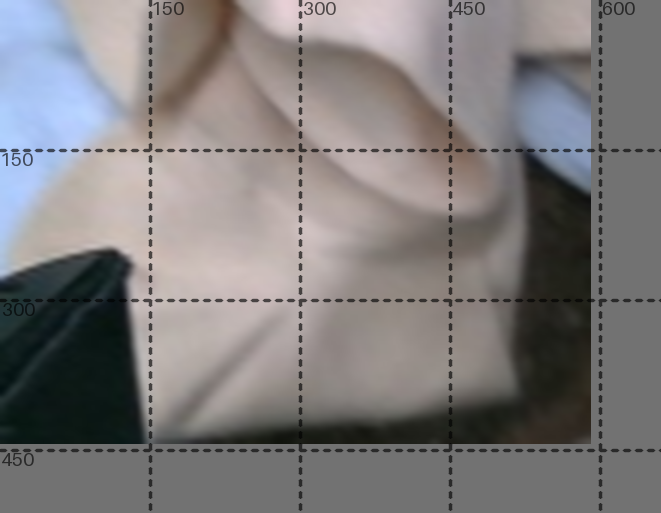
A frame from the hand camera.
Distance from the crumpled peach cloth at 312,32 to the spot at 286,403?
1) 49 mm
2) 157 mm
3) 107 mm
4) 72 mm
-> 4
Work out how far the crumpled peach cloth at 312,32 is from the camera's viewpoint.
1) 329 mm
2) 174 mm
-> 2
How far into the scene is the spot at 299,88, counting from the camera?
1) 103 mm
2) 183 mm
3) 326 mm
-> 2
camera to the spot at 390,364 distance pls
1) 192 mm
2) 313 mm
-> 1
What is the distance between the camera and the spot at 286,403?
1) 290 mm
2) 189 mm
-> 2
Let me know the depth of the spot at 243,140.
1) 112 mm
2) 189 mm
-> 2
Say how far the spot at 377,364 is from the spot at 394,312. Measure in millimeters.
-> 11 mm
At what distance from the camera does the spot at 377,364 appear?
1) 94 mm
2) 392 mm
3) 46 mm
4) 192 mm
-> 4
